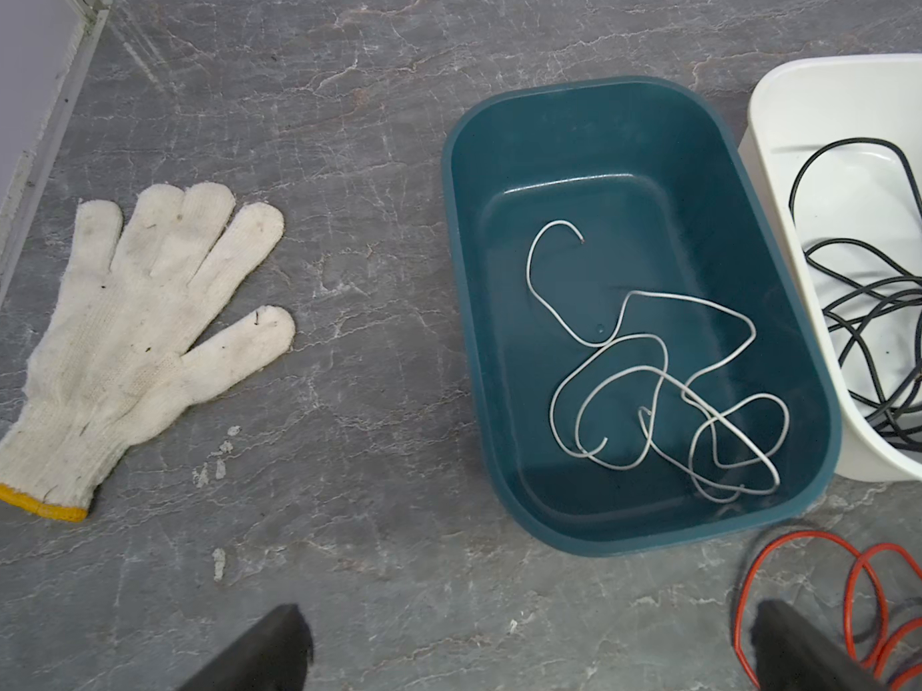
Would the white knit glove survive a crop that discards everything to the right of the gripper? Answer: Yes
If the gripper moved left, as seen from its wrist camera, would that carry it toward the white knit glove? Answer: Yes
